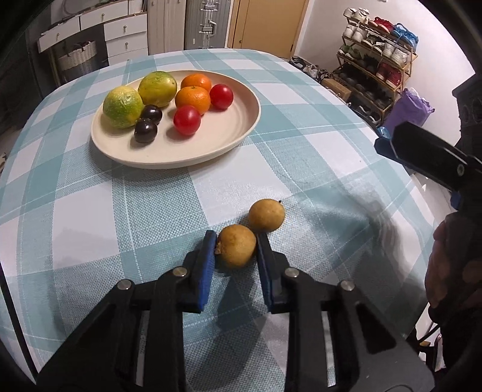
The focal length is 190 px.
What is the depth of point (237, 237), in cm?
11.0
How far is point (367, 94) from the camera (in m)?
1.099
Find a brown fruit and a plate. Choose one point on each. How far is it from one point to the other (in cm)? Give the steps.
Brown fruit: pixel (267, 213), depth ≈ 12.7 cm
Plate: pixel (221, 131), depth ≈ 19.6 cm
Difference across the image ≈ 8.8 cm
Depth difference = 19.6 - 12.7 = 6.9 cm
Total distance = √(difference across the image² + depth difference²) = √(8.8² + 6.9²) = 11.2 cm
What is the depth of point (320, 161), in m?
0.198
